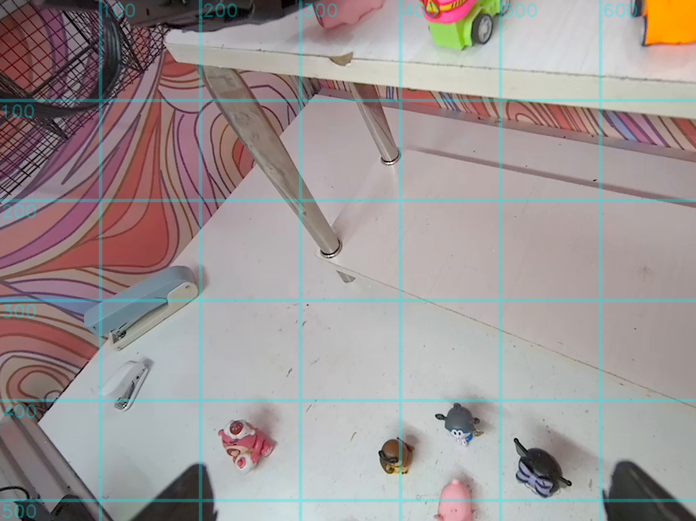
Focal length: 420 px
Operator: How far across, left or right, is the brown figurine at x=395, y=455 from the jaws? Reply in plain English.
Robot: Estimate: 1.5 centimeters to the left.
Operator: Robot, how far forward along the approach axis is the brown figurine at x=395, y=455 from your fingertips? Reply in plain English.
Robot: Around 22.6 centimeters to go.
